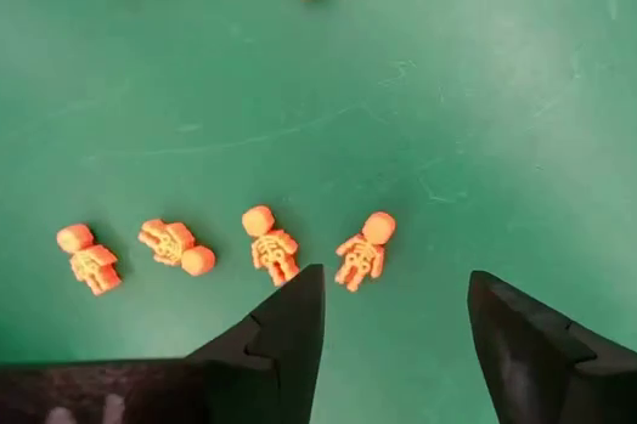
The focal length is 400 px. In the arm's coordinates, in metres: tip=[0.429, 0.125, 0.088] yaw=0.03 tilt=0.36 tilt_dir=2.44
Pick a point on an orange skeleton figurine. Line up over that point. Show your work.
Orange skeleton figurine: pixel (362, 250)
Spot straight below the gripper: (426, 244)
Offset right in the image ≈ -0.025 m
Offset up in the image ≈ -0.001 m
Image right, in the arm's axes = (cos(yaw), sin(yaw)) = (cos(0.03), sin(0.03)) = (1.000, 0.030)
Image up, in the arm's axes = (-sin(yaw), cos(yaw)) = (-0.030, 1.000)
Move = offset right × image right + offset up × image up = -0.025 × (1.000, 0.030) + (-0.001) × (-0.030, 1.000) = (-0.025, -0.002) m
Target = tip + move = (0.429, 0.125) + (-0.025, -0.002) = (0.404, 0.123) m
Length of the move = √((-0.025)² + (-0.002)²) = 0.025 m
Lined up already (within 0.02 m)? 0.025 ≥ 0.02, so no
